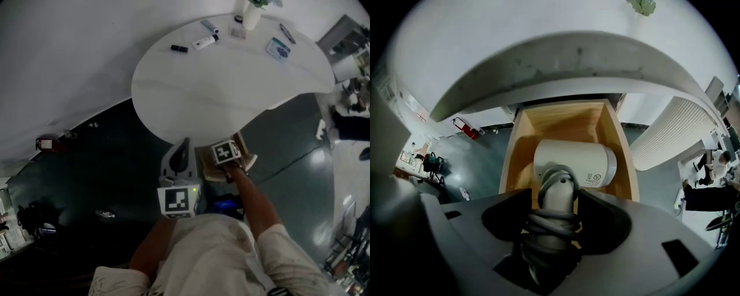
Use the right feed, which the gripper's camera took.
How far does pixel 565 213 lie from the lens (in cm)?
6.5

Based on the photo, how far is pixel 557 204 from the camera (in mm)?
74

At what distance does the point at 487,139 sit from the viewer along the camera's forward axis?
3.249ft

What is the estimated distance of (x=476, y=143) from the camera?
1.020m

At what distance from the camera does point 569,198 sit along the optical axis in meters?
0.078

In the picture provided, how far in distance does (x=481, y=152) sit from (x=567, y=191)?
1.272 m

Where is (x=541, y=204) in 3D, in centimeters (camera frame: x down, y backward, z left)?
(6.1, -8.4, 1.4)

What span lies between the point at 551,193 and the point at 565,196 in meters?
0.014

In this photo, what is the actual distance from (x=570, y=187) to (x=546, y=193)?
0.085 ft

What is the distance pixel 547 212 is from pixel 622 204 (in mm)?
60

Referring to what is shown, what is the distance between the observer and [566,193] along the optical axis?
0.080 meters

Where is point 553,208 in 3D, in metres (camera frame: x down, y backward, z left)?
(0.057, -0.073, 0.001)

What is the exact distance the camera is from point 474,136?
106.9 centimetres

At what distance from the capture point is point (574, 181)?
9.1 cm

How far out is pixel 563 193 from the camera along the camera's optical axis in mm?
80

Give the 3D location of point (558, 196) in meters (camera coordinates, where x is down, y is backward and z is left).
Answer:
(0.047, -0.078, -0.004)
